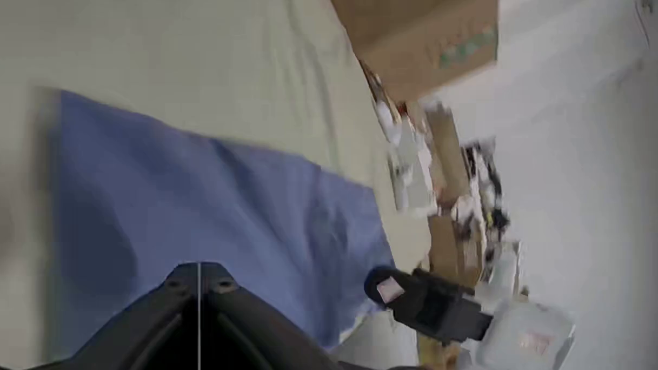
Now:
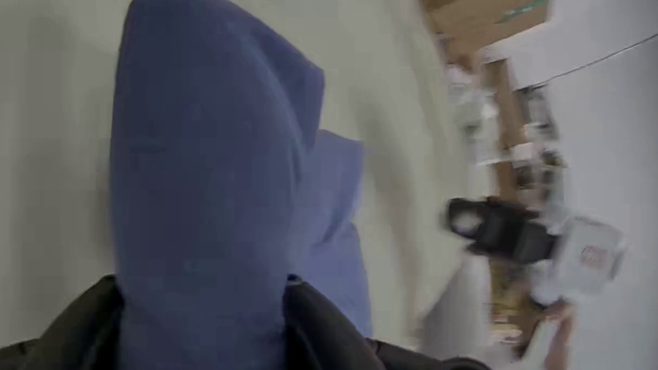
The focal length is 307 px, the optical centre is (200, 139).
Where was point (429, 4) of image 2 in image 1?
[359, 38]
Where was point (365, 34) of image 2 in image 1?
[228, 22]
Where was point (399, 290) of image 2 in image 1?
hidden
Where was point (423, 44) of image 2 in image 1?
[338, 69]
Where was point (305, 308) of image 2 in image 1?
on the gripper
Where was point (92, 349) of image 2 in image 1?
on the gripper
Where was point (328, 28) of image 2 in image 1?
out of view
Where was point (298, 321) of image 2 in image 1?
on the gripper
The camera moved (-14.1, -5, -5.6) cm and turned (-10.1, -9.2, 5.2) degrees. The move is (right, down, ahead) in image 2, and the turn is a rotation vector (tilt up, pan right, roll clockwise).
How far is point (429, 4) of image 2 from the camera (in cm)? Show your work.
Match in image 1: (359, 38)
Lens distortion: too large to triangulate
Estimated depth ≈ 69.0 cm
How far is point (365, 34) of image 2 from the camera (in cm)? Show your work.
Match in image 1: (228, 22)
Lens distortion: too large to triangulate
Estimated depth ≈ 33.3 cm
